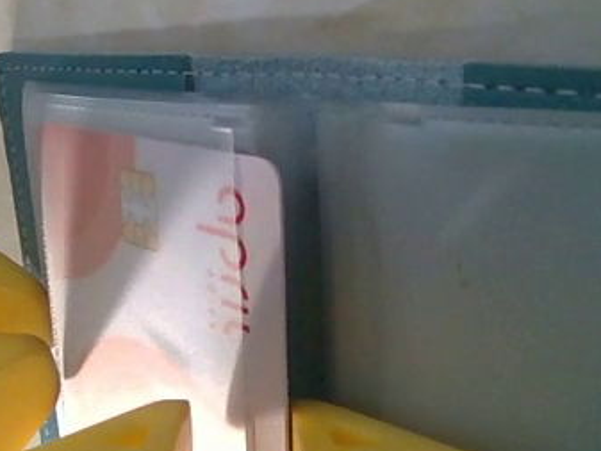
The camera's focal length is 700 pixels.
What distance is the spot at <493, 250> from the camera at? Tell me briefly.
Answer:
It's 85mm away.
Give an estimate of the distance between the holder seen at <557, 84> and the spot at <482, 122>. Tell me briefly.
Answer:
Around 9mm.
what is distance of the spot at <535, 259> to the camera
Tell me briefly.
Answer:
About 83mm from the camera.
